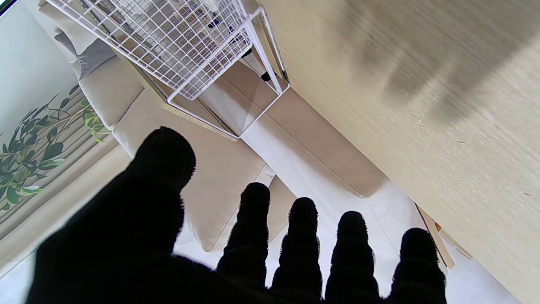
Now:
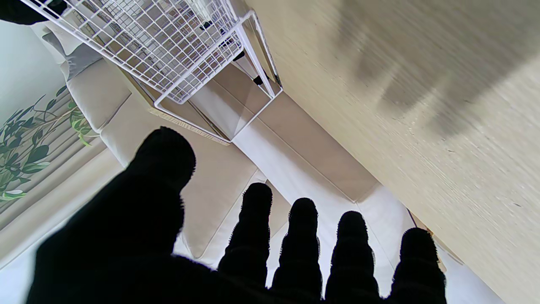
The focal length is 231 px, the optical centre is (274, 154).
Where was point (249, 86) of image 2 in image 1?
[257, 83]
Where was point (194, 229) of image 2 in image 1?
[204, 223]
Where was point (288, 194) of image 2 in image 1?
[296, 188]
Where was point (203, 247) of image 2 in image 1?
[213, 240]
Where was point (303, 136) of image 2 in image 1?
[311, 131]
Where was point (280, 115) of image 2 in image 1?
[288, 111]
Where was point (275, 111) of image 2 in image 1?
[283, 107]
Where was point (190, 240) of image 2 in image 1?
[200, 234]
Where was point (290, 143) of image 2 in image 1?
[298, 138]
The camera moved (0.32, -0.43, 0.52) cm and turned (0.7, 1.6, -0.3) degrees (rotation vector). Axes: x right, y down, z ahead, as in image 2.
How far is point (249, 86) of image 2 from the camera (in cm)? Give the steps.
Same point in image 1: (257, 83)
Lens distortion: small
With the camera's turn undone = (257, 83) rotated by (-0.7, -1.6, 0.3) degrees = (251, 86)
Disparity in x = 251 - 249 = 2 px, too small to triangulate
Depth: about 53.9 cm
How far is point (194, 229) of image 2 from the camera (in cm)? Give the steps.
Same point in image 1: (204, 223)
Lens distortion: small
With the camera's turn undone = (204, 223) rotated by (-0.7, -1.6, 0.3) degrees = (196, 226)
Disparity in y = 226 - 229 = -3 px, too small to triangulate
Depth: about 53.1 cm
